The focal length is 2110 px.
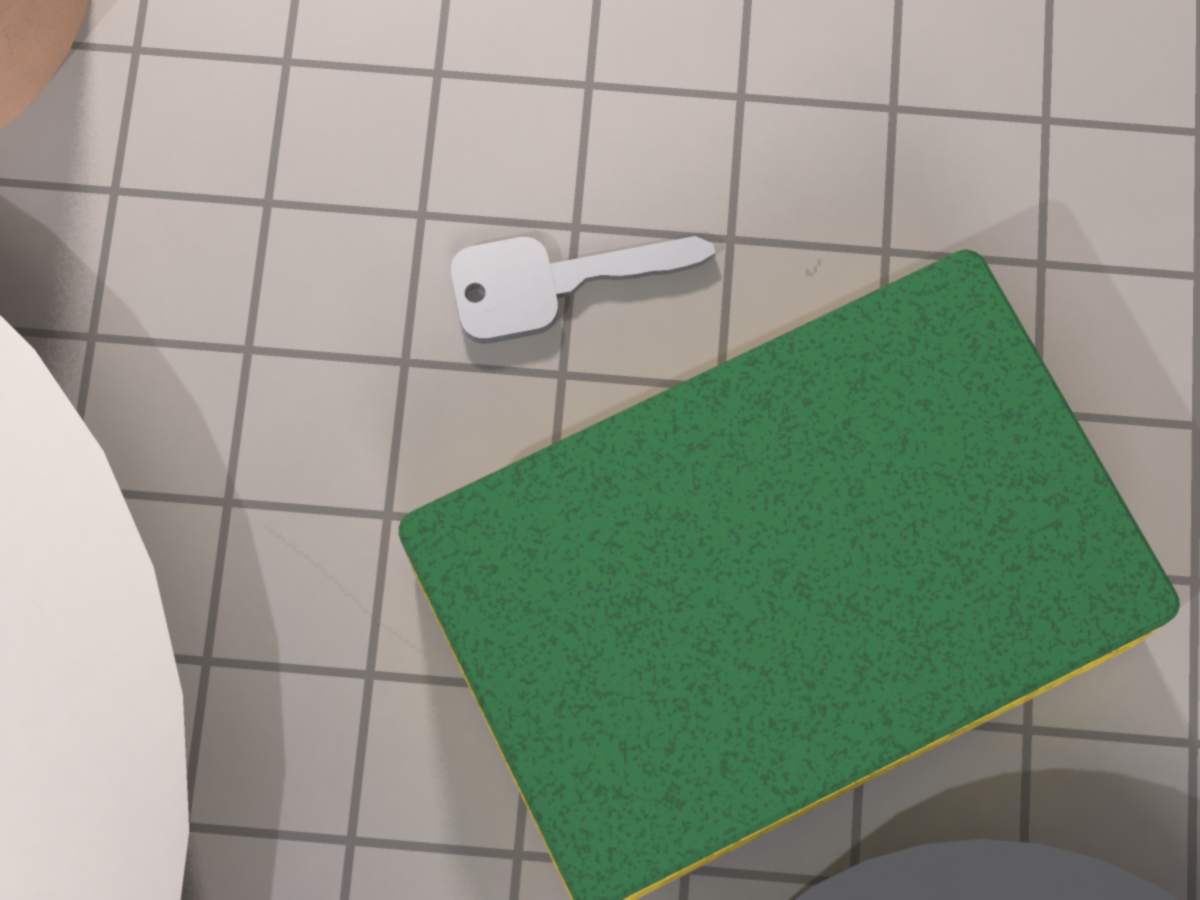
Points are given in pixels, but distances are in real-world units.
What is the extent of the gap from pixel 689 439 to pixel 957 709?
6.4 centimetres

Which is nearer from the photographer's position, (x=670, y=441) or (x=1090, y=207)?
(x=670, y=441)

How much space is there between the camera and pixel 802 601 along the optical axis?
35.4cm

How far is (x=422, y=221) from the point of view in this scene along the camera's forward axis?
403mm

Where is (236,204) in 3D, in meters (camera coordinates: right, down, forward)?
(-0.070, -0.047, 0.403)

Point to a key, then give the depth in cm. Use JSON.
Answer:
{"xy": [540, 283], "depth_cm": 39.6}

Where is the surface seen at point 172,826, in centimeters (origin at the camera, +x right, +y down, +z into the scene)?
(-7.1, 6.3, 35.2)

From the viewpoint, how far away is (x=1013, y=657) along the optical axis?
13.83 inches

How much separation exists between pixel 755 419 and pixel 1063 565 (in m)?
0.06

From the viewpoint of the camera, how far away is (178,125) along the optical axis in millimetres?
408

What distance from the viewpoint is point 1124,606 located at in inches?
13.92

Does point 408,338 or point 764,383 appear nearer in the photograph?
point 764,383

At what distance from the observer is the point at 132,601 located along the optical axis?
363 mm

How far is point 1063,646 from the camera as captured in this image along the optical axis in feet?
1.15

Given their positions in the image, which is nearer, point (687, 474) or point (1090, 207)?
point (687, 474)

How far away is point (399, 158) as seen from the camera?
406mm

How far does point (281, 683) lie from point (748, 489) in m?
0.09

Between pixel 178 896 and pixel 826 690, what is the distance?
11.3 cm
